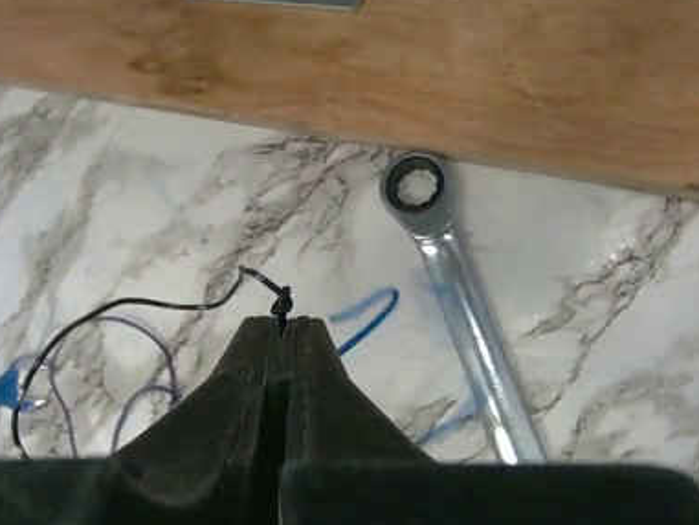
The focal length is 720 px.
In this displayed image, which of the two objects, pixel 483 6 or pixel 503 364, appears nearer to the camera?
pixel 503 364

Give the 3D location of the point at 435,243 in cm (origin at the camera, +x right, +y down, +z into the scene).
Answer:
(3.7, -0.8, 31.1)

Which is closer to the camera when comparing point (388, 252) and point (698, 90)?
point (698, 90)

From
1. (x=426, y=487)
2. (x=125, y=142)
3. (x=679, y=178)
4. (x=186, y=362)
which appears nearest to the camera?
(x=426, y=487)

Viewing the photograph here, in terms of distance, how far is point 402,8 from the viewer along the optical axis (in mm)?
332

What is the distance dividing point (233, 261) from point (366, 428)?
26.5cm

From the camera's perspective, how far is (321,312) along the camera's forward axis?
0.328 meters

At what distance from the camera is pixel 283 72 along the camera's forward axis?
0.345m

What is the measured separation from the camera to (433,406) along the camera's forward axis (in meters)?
0.305

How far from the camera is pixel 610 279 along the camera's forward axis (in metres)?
0.294

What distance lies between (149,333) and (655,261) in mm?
232

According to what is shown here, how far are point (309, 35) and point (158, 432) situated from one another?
28.8cm

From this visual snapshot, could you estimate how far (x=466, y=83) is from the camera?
316mm

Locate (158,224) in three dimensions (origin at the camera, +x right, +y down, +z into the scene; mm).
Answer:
(-97, -19, 363)

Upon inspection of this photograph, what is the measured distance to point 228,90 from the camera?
353 mm

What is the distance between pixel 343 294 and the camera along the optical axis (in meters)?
0.326

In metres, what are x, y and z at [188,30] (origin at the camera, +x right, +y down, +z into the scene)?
(-0.084, -0.120, 0.367)

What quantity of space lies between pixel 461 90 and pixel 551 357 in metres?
0.119

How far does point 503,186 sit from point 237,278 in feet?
0.427

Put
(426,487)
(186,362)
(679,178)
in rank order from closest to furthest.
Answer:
(426,487) → (679,178) → (186,362)

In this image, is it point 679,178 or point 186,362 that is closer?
point 679,178

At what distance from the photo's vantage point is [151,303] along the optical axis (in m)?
0.356

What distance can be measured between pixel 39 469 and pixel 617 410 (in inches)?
11.05
